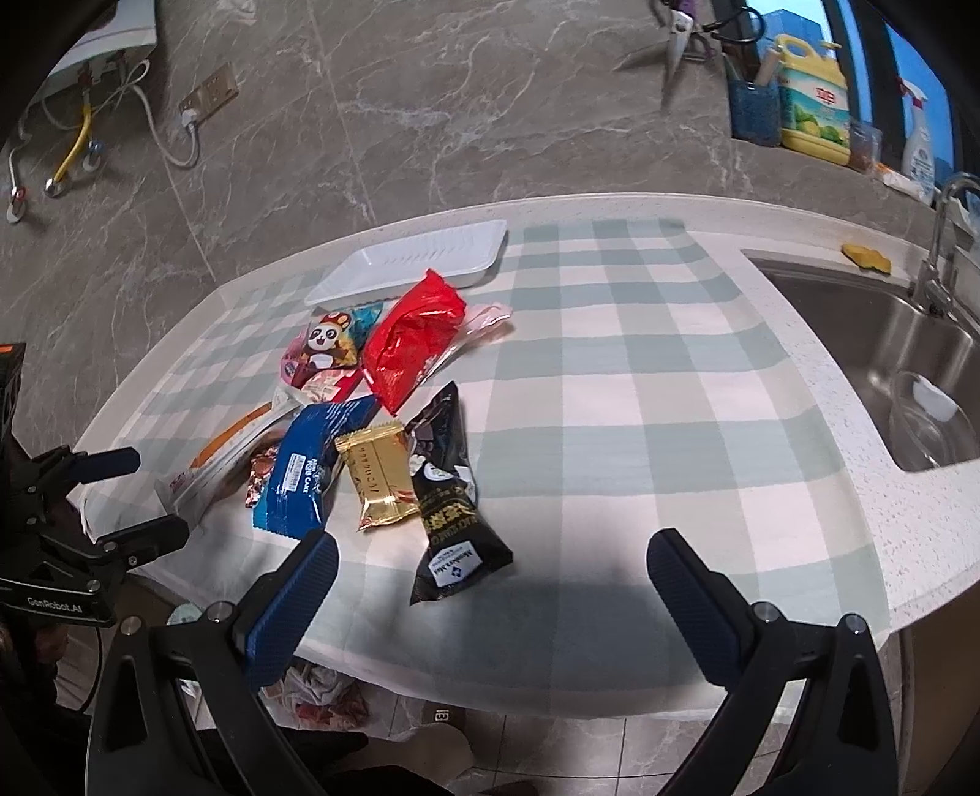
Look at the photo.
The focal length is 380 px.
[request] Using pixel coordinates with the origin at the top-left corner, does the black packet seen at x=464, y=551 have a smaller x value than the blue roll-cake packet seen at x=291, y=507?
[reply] No
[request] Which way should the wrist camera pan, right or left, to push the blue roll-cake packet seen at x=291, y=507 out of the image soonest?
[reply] Right
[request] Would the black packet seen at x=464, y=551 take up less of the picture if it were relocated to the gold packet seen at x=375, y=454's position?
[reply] Yes
